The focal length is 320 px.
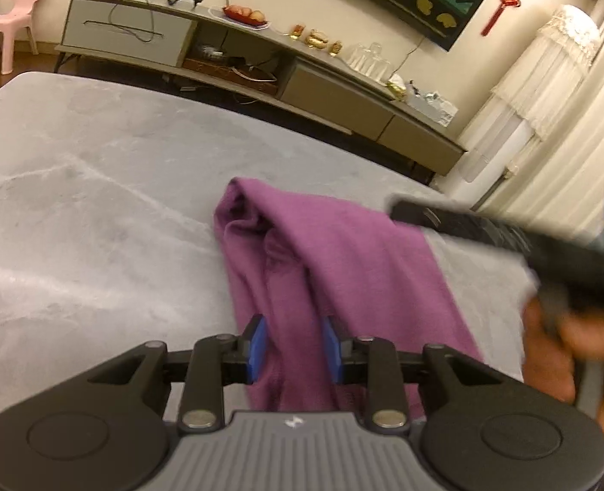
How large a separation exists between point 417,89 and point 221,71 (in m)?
1.181

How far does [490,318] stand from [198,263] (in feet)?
1.223

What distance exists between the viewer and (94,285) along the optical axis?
6.62 inches

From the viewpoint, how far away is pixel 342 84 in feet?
4.594

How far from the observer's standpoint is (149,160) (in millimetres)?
271

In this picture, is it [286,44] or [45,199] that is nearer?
[45,199]

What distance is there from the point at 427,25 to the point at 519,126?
0.818m

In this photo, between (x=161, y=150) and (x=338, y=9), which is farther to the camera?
(x=338, y=9)

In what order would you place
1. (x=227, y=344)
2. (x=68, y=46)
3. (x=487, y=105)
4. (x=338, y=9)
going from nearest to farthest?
(x=227, y=344) → (x=68, y=46) → (x=338, y=9) → (x=487, y=105)

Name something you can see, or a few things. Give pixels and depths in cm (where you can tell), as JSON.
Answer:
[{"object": "grey marble table", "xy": [78, 216], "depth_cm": 19.3}, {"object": "long grey TV cabinet", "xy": [250, 66], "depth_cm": 143.2}, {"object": "pink chair", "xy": [9, 23]}, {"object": "purple garment", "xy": [318, 259]}]

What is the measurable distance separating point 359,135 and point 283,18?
0.796 metres

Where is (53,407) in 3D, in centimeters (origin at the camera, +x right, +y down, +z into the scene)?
(-5.8, 3.8, 5.1)

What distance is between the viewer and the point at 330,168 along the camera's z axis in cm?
43.2

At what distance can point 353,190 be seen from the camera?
0.417 m

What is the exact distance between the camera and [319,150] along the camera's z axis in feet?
1.501

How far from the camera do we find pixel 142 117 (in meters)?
0.315

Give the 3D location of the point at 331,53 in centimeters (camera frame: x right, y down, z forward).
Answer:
(16.6, -106.6, 155.2)

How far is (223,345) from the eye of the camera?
3.79 inches
